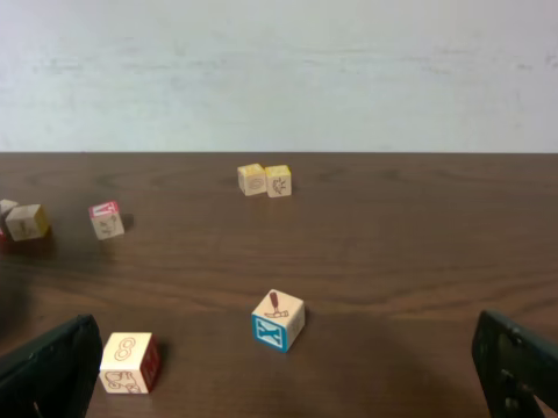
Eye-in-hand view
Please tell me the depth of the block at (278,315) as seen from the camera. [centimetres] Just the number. 28.1
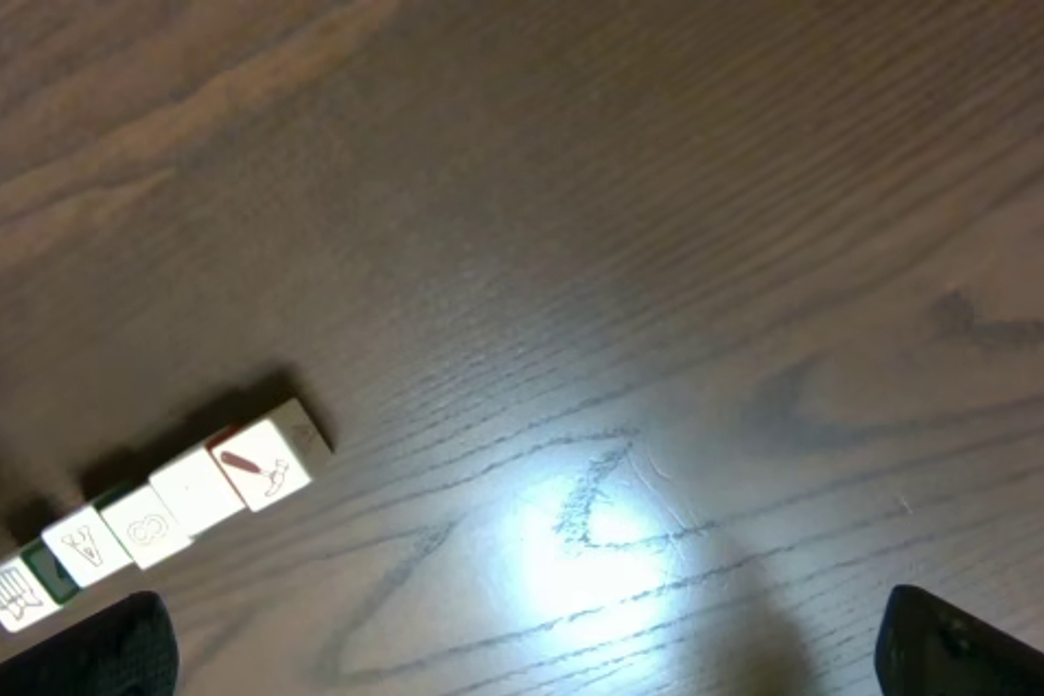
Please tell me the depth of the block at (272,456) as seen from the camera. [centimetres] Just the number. 27.4
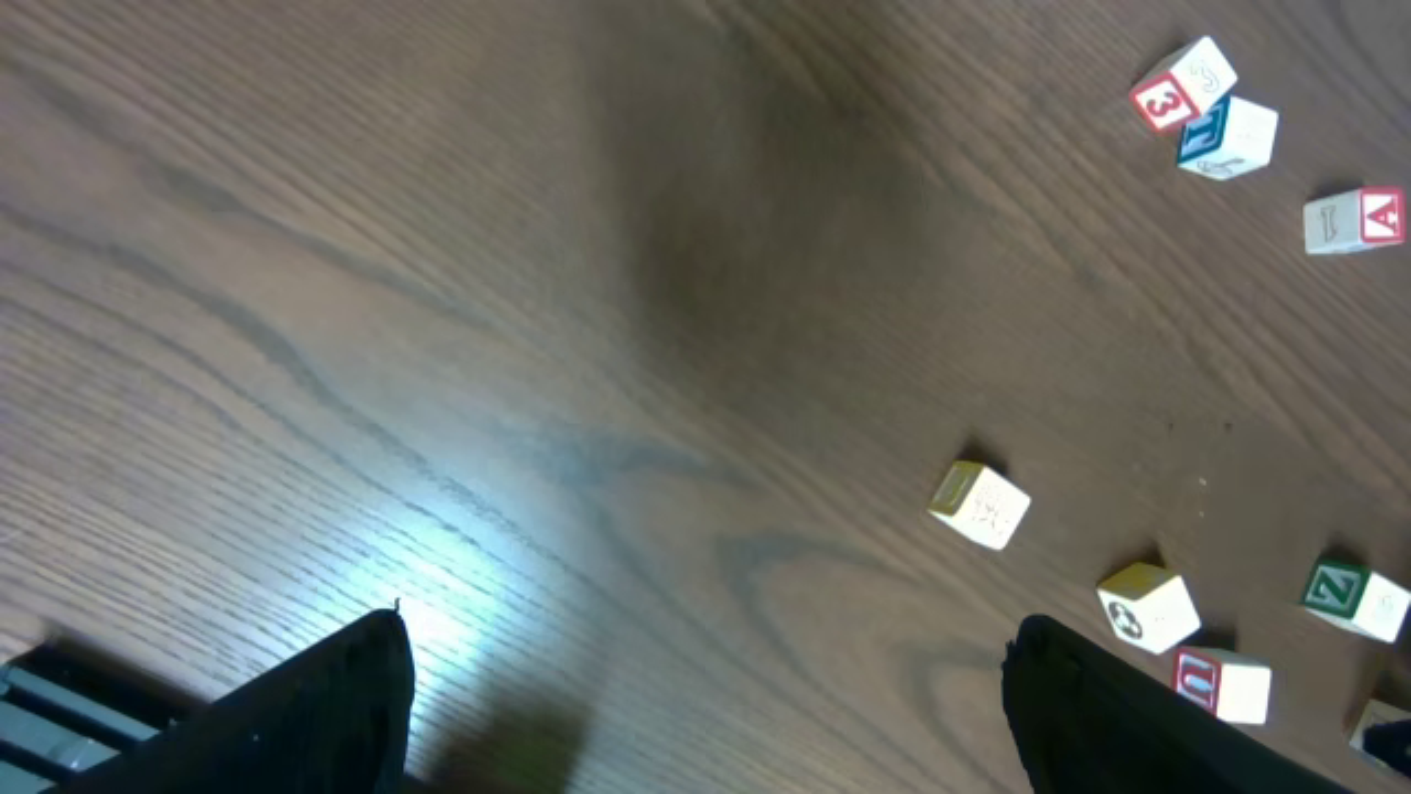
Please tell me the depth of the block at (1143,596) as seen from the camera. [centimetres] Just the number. 35.9
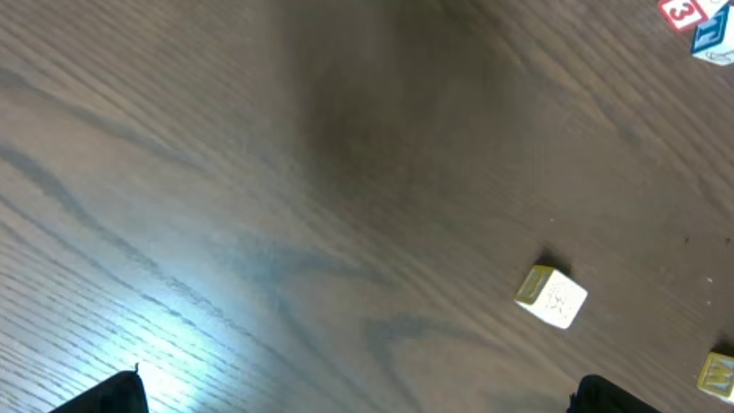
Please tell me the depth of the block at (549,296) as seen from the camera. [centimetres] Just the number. 34.0
